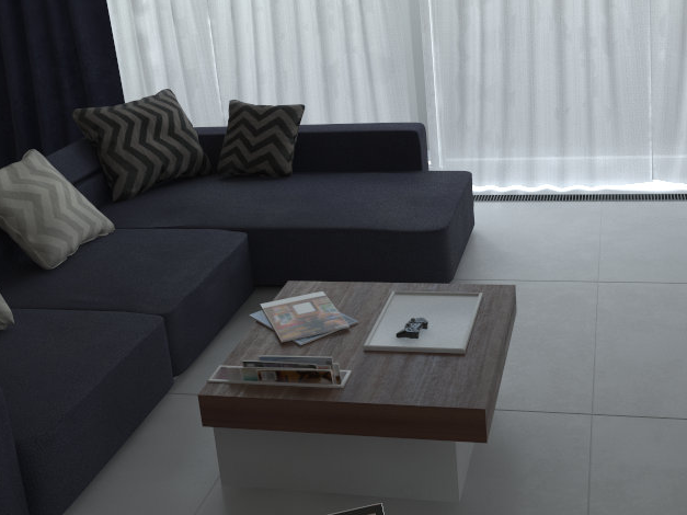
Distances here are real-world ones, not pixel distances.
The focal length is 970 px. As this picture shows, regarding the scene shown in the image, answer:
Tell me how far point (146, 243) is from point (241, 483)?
1.42 meters

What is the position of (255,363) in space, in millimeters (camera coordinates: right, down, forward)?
(-246, 295, 2774)

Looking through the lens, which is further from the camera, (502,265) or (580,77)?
(580,77)

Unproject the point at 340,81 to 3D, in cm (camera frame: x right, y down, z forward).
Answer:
(-2, -99, 539)

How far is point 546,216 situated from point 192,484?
2537 mm

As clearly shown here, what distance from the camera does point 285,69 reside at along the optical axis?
5.42 m

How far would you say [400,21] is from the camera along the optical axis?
16.9ft

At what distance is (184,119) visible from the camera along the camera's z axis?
4881mm

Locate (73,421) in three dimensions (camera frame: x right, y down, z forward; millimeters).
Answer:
(-771, 465, 2847)

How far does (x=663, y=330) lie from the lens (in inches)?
140

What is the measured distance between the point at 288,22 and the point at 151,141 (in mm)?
1155

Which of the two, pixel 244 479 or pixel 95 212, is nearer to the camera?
pixel 244 479

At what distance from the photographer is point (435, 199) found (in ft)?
14.0

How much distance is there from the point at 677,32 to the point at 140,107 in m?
2.71

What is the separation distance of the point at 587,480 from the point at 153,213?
242cm

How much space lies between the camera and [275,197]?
440 cm

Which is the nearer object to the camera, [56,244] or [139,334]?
[139,334]

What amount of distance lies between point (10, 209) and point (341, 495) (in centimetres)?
183

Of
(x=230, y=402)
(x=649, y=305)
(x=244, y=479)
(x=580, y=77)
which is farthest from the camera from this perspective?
(x=580, y=77)

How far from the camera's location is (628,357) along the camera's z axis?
11.2ft

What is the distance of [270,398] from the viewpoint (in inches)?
106

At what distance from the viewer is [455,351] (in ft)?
9.25

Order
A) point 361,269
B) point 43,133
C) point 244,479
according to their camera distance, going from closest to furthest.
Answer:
point 244,479 → point 361,269 → point 43,133
